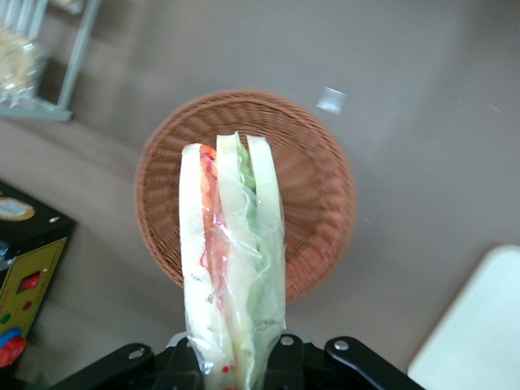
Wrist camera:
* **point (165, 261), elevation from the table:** 5 cm.
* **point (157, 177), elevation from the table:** 4 cm.
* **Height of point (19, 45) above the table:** 8 cm.
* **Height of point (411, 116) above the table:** 0 cm.
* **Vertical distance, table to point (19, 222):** 8 cm.
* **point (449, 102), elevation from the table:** 0 cm.
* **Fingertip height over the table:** 31 cm.
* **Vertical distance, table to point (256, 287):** 34 cm.
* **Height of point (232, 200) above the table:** 32 cm.
